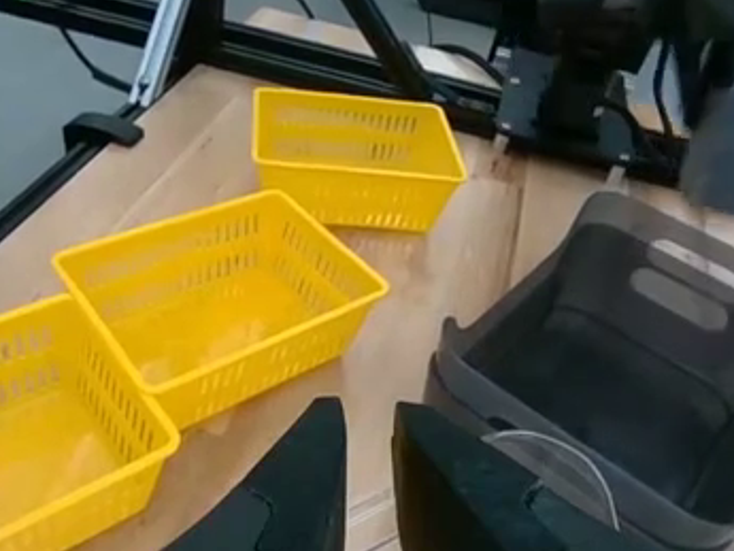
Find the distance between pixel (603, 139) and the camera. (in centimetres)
66.1 centimetres
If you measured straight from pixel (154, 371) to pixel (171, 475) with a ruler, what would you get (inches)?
2.8 inches
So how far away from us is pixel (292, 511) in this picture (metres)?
0.067 metres
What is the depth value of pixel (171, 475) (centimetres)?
33.6 centimetres
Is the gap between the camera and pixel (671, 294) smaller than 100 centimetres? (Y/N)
Y
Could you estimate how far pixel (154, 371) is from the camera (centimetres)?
38.5 centimetres
